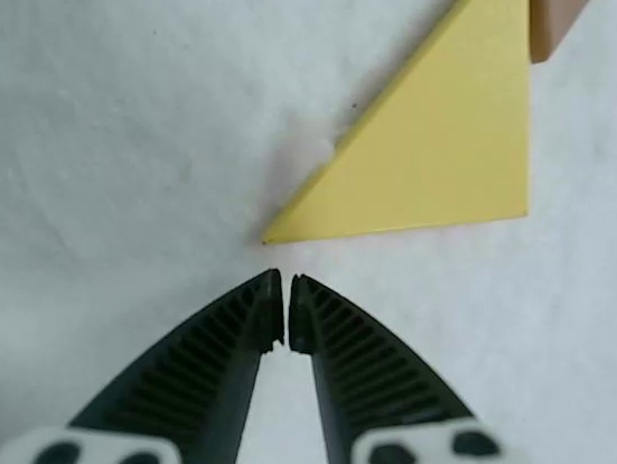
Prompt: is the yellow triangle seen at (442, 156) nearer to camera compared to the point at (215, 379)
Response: no

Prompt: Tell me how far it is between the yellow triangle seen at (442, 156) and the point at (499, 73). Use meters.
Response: ~0.026 m

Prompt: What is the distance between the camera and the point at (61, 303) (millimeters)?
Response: ~130 mm

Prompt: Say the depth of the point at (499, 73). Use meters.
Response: ~0.134 m

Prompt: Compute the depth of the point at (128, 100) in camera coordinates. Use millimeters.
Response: ~124 mm

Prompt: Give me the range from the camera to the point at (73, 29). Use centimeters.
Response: ~11.9 cm

